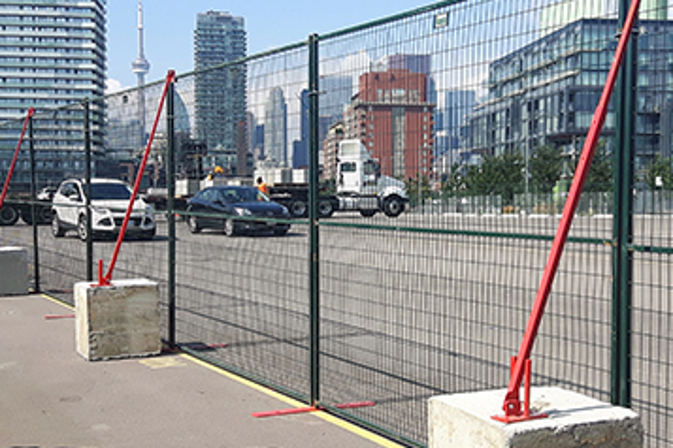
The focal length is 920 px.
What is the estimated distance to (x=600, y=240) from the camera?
4716 mm

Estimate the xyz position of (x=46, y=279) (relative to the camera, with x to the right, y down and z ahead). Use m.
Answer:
(-5.04, 0.96, 15.57)

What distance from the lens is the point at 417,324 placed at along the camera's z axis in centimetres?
1028

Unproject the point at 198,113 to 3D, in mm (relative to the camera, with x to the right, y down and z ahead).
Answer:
(-1371, -1097, 9078)

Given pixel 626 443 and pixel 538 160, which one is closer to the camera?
pixel 626 443

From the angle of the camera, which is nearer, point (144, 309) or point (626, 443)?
point (626, 443)

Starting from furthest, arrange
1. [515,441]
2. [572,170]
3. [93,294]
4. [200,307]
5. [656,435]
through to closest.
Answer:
[200,307]
[93,294]
[656,435]
[572,170]
[515,441]

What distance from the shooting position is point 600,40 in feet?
15.7

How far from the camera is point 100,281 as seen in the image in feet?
30.2

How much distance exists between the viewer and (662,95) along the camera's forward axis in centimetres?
449

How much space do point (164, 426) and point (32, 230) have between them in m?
9.31

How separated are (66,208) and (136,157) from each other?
169 inches

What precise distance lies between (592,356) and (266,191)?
349 centimetres

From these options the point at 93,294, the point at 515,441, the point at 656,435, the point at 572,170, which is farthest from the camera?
the point at 93,294

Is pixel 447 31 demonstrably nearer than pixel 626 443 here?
No

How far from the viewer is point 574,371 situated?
27.5 feet

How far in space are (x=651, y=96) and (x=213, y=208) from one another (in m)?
5.36

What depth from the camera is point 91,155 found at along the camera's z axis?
1173cm

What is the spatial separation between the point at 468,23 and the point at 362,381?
354 centimetres

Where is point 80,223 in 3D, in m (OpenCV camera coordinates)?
(-4.28, -0.02, 15.04)

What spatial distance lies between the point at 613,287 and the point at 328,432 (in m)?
2.59

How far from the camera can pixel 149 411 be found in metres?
7.09

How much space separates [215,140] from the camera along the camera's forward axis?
8745 millimetres
